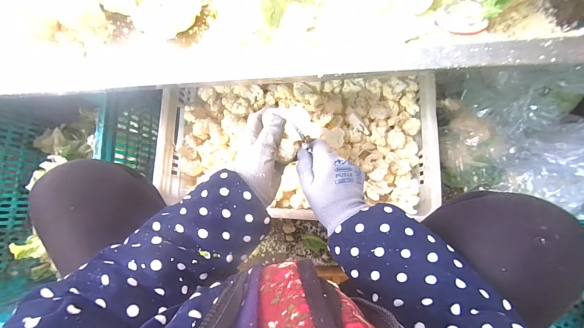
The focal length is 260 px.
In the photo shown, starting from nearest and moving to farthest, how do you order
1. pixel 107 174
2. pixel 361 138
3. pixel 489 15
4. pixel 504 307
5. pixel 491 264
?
pixel 504 307, pixel 491 264, pixel 489 15, pixel 107 174, pixel 361 138

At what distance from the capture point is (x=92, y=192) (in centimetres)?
36.7

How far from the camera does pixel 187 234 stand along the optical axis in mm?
268

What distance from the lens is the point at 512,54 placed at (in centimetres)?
30.8

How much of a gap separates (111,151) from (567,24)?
2.541 feet

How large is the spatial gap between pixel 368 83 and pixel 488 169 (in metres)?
0.335

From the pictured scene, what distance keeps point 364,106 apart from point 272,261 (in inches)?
18.72

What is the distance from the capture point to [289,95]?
1.694 feet

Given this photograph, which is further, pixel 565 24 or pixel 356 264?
pixel 565 24

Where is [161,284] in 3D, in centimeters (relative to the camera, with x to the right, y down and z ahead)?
(-11.8, 10.9, 23.6)

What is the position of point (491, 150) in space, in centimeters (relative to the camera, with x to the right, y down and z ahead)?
(41.7, -2.8, 54.7)

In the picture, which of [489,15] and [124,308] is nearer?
[124,308]

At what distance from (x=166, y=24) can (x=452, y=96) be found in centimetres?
59.5

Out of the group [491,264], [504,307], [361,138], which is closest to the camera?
[504,307]

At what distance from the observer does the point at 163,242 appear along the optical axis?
25.3 centimetres

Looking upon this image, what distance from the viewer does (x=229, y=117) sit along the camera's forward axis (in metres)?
0.501

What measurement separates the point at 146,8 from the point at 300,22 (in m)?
0.233

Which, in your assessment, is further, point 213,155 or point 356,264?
point 213,155

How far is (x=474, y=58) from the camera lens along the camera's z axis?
0.311 metres

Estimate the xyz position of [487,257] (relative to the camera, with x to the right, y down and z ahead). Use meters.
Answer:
(0.212, 0.102, 0.284)

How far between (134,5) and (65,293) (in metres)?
0.391

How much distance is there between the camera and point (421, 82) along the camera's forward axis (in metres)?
0.496

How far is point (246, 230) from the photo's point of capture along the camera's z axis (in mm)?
291
